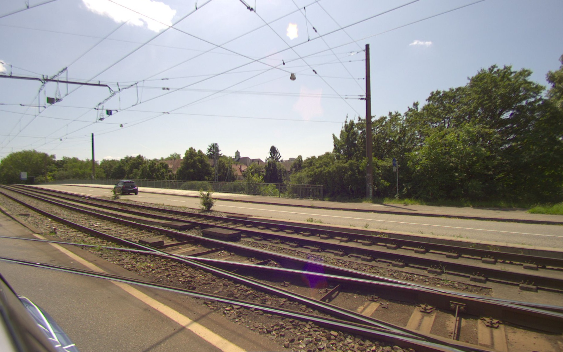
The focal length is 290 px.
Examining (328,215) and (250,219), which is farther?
(328,215)

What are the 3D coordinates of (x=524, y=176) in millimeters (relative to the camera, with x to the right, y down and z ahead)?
(19579, 95, 23199)

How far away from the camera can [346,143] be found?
25.1m

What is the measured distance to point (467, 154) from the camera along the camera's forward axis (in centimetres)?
2015

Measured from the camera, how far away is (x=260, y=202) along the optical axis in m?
22.0

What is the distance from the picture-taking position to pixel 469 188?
19.5 meters

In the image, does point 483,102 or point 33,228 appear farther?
point 483,102

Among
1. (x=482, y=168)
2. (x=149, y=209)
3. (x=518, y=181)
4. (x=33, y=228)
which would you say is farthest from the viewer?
(x=518, y=181)

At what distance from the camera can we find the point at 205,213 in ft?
46.3

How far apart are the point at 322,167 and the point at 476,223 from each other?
543 inches

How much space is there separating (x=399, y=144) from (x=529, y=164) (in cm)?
860

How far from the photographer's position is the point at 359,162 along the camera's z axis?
2491cm

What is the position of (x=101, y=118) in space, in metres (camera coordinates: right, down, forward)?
(-11.73, -3.68, 19.47)

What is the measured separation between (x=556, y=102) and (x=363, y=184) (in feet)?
45.5

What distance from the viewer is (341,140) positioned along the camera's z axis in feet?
83.9

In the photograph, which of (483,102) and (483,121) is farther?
(483,102)

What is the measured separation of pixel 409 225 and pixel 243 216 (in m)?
6.44

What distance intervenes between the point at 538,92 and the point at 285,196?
65.7 feet

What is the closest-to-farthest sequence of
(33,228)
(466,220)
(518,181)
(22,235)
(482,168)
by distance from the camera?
(22,235) → (33,228) → (466,220) → (482,168) → (518,181)

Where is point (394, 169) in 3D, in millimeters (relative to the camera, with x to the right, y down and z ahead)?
(8968, -386, 22428)

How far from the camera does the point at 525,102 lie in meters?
22.2

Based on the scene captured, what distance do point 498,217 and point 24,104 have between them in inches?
964

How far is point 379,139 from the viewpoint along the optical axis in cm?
2468
